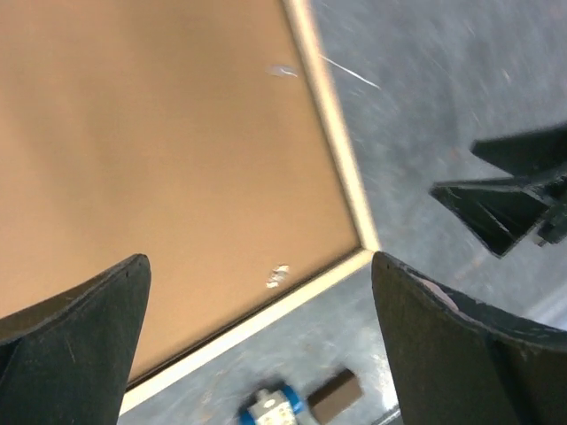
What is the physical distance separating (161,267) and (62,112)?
0.458 feet

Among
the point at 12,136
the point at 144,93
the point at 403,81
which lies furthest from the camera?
the point at 403,81

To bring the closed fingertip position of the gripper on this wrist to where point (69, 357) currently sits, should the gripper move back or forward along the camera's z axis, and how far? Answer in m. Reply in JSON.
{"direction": "back", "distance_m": 0.065}

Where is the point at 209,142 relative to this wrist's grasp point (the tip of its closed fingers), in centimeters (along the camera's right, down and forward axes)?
(-5.2, -7.7, 16.9)

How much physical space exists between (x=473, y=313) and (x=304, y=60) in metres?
0.305

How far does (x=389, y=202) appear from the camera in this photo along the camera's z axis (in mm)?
417

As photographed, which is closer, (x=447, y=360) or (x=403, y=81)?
(x=447, y=360)

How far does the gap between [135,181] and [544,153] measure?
353mm

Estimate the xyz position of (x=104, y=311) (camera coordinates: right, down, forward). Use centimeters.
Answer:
(-4.9, 2.7, 10.2)

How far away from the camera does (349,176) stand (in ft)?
1.268

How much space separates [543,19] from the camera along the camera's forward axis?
0.487 meters

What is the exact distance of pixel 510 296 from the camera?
0.543 m

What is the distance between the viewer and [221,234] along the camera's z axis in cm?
33.5

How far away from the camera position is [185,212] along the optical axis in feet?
1.041

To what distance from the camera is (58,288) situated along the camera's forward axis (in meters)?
0.280

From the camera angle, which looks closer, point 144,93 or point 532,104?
point 144,93

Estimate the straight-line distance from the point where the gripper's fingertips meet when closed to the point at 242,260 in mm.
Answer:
202

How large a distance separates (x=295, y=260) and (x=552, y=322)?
0.475 meters

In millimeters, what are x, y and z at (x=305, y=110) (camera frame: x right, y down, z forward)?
(19, -94, 354)

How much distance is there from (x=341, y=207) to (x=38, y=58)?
283 mm

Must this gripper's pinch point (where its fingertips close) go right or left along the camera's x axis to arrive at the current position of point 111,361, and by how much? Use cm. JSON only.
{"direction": "left", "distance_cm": 4.0}

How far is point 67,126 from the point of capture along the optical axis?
0.879 feet

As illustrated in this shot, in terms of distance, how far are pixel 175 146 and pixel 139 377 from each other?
0.199 m

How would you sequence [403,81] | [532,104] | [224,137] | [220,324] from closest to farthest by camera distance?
1. [224,137]
2. [220,324]
3. [403,81]
4. [532,104]

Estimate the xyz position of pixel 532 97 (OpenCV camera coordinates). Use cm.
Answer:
(31.6, -14.6, 50.0)

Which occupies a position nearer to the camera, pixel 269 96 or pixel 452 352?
pixel 452 352

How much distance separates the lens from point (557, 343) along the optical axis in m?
0.066
